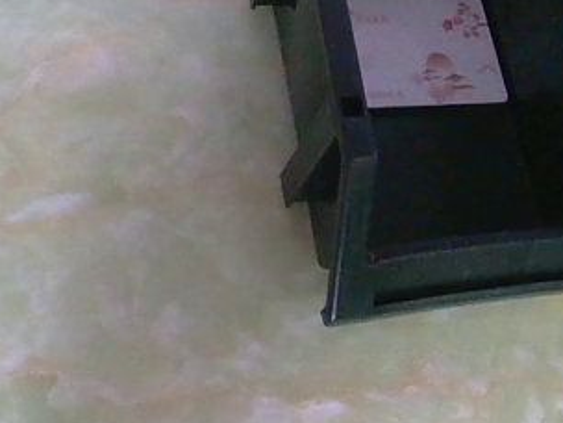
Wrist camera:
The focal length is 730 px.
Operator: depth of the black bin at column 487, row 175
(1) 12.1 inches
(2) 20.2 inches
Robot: 1
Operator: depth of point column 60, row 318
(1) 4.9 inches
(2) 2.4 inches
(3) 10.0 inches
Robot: 3
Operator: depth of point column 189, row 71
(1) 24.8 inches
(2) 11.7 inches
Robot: 2
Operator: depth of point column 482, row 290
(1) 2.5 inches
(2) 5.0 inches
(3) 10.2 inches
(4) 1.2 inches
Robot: 3
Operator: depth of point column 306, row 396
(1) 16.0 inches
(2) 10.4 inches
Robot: 2
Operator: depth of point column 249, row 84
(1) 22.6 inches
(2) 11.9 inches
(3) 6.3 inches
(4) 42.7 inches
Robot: 2
